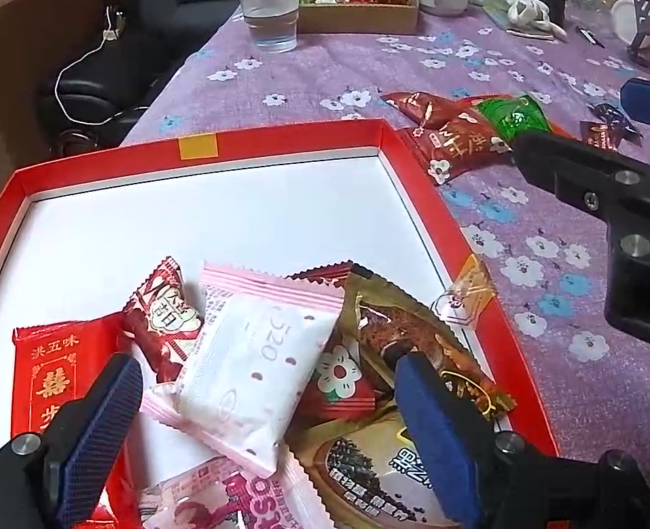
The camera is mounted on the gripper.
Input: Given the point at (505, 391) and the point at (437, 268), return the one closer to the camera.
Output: point at (505, 391)
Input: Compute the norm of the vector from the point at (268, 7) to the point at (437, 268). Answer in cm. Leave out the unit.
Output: 34.2
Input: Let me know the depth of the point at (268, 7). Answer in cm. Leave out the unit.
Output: 38.3
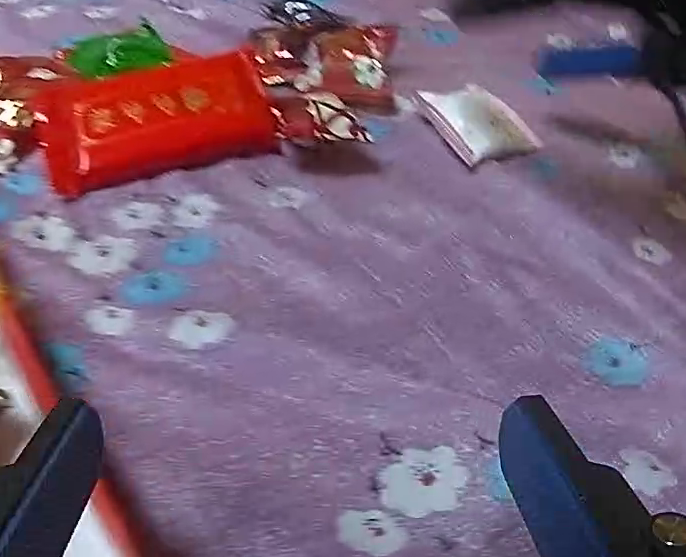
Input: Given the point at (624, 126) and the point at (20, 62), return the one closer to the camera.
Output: point at (20, 62)
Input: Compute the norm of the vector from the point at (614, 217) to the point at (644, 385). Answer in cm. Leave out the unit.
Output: 10.1
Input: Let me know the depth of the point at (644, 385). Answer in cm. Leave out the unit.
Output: 20.7
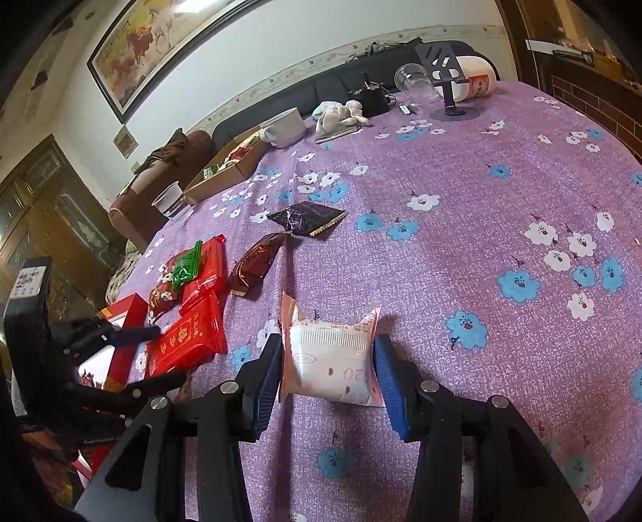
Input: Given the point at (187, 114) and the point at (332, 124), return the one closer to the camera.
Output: point at (332, 124)
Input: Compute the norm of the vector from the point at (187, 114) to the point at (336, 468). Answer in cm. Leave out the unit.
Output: 220.4
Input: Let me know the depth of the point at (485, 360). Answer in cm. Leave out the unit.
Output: 9.6
